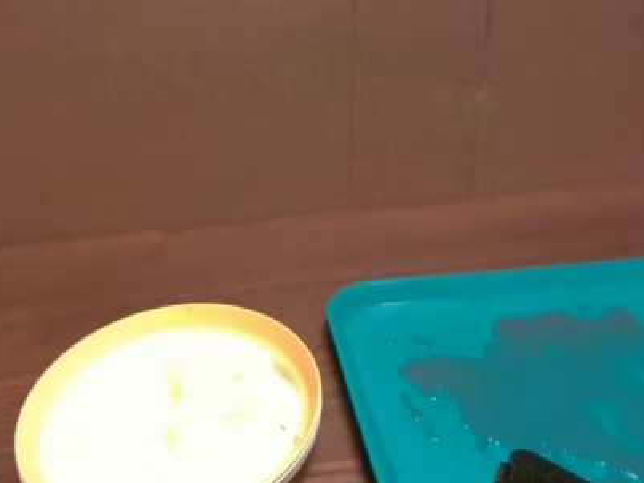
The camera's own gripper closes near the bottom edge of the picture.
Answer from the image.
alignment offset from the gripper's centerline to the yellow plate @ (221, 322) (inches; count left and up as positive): 0.8, -4.6
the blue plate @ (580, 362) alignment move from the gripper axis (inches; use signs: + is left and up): -8.9, -5.0
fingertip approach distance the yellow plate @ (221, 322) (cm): 26.3
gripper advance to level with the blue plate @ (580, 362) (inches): 8.7
